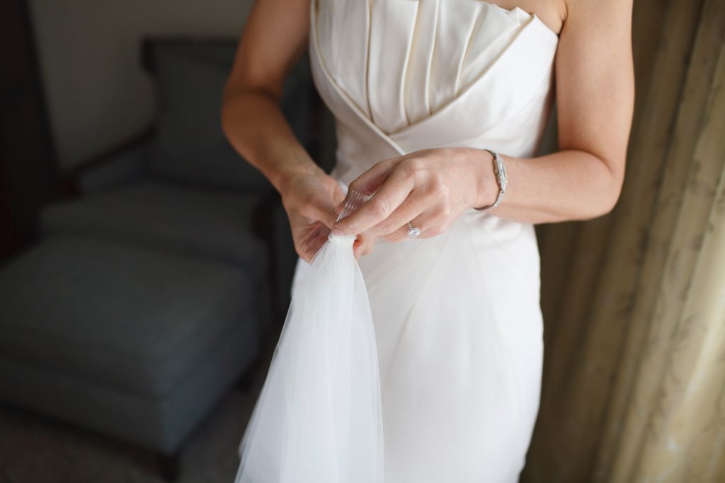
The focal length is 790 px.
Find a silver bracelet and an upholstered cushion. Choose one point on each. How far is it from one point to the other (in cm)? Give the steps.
Silver bracelet: pixel (499, 179), depth ~ 83.4 cm
Upholstered cushion: pixel (167, 221), depth ~ 185.2 cm
Difference across the image ~ 60.4 cm
Depth difference = 185.2 - 83.4 = 101.8 cm
Distance = sqrt(difference across the image**2 + depth difference**2) = sqrt(60.4**2 + 101.8**2) = 118.4 cm
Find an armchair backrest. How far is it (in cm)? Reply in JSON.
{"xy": [202, 112], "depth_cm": 203.7}
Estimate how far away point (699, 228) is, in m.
1.07
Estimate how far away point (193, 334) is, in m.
1.52
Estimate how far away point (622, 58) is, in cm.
87.2
